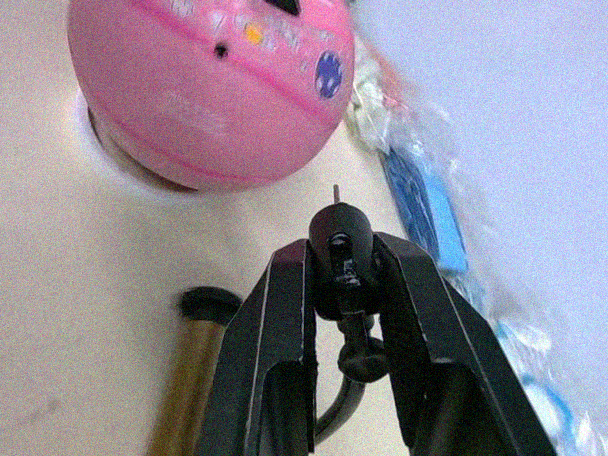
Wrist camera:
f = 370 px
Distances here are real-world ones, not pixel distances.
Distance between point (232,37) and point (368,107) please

41.2cm

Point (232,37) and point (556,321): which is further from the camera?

point (556,321)

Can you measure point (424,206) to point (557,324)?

28.7cm

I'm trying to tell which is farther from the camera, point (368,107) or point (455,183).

point (455,183)

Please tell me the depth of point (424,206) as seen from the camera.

51.7cm

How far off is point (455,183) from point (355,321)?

59.9cm

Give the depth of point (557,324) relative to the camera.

56.1cm

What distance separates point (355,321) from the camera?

8.5cm

